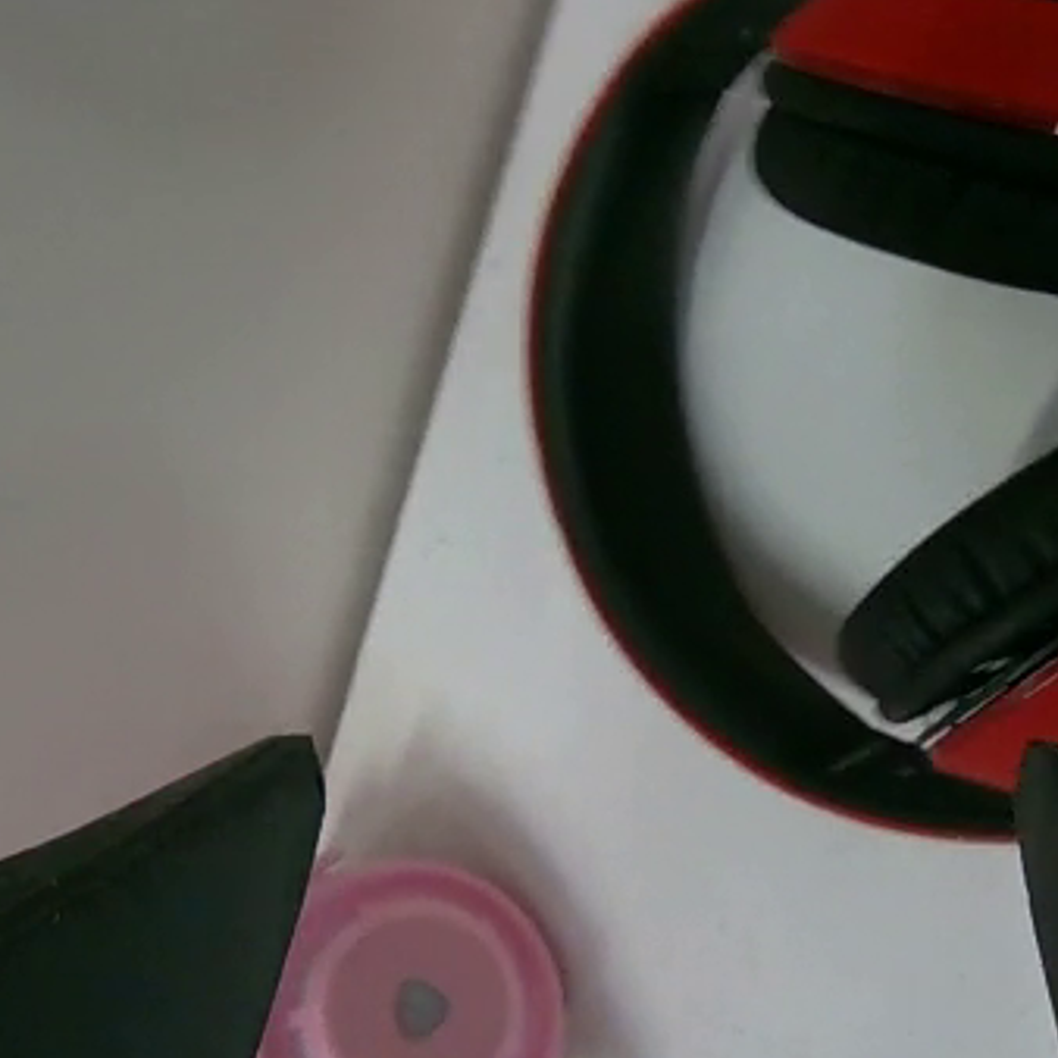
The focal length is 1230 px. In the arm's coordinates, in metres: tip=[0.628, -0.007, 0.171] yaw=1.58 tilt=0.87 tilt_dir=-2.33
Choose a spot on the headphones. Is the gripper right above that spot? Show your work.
Headphones: pixel (1047, 139)
Going straight down, the gripper lands at: (909, 653)
Offset right in the image ≈ 0.010 m
Offset up in the image ≈ 0.074 m
Image right, in the arm's axes = (cos(yaw), sin(yaw)) = (cos(1.58), sin(1.58)) = (-0.009, 1.000)
Image up, in the arm's axes = (-sin(yaw), cos(yaw)) = (-1.000, -0.009)
Move = offset right * image right + offset up * image up = 0.010 * (-0.009, 1.000) + 0.074 * (-1.000, -0.009) = (-0.074, 0.009) m
New position = tip + move = (0.628, -0.007) + (-0.074, 0.009) = (0.554, 0.002) m
Length of the move = sqrt((-0.074)^2 + 0.009^2) = 0.075 m
Lined up (within 0.02 m)? 0.075 >= 0.02, so no
